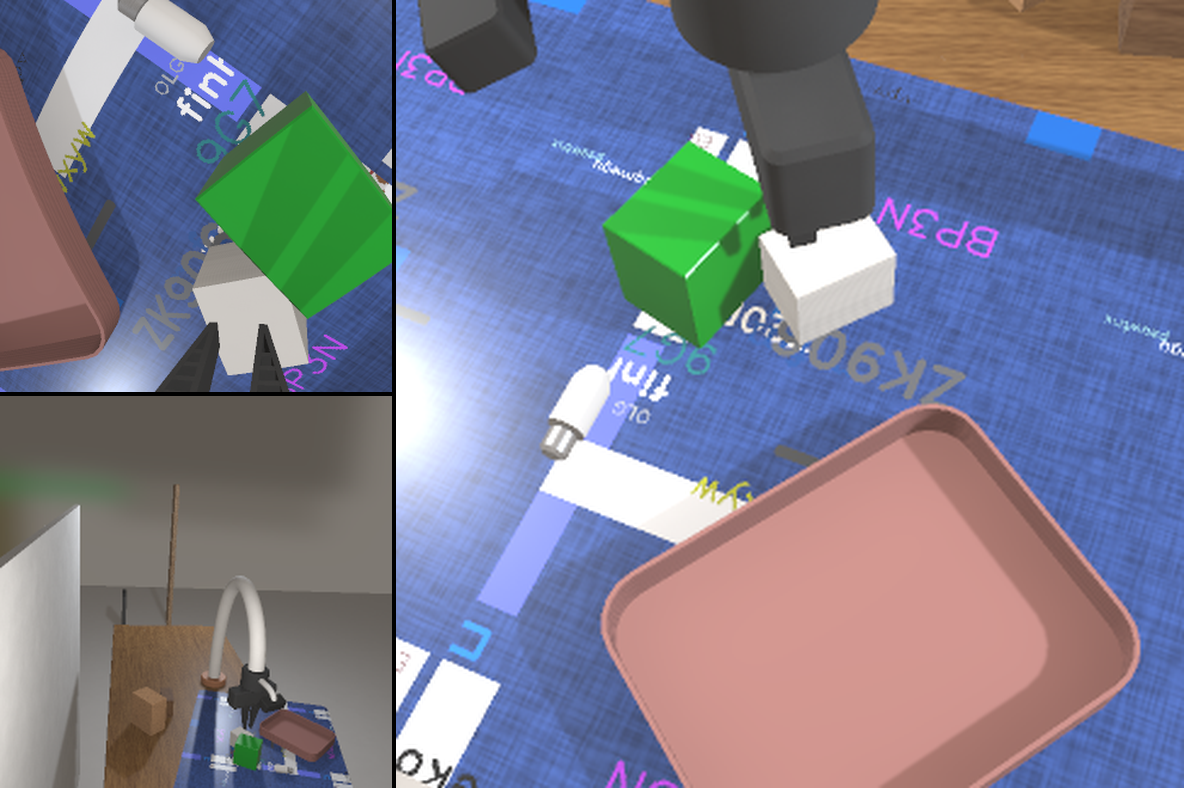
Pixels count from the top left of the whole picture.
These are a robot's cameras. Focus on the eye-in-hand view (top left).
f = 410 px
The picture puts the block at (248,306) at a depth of 169 mm.
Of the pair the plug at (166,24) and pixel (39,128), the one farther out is pixel (39,128).
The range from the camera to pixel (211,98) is 185 mm.
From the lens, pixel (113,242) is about 221 mm away.
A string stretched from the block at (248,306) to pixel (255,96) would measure 92 mm.
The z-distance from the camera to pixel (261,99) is 180 mm.
